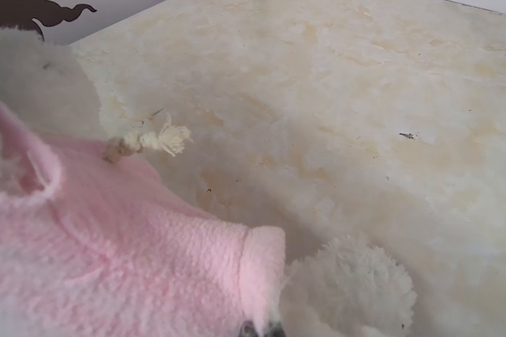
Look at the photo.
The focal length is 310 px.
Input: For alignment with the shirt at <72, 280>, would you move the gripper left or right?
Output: Hmm, left.
